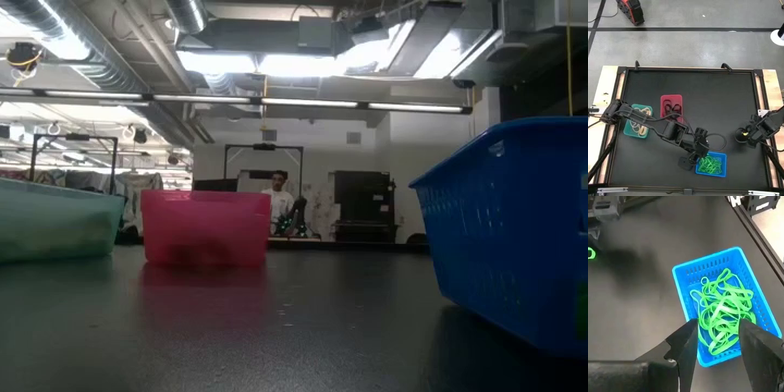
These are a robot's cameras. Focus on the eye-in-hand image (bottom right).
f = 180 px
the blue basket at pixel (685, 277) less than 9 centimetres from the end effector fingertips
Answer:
Nope
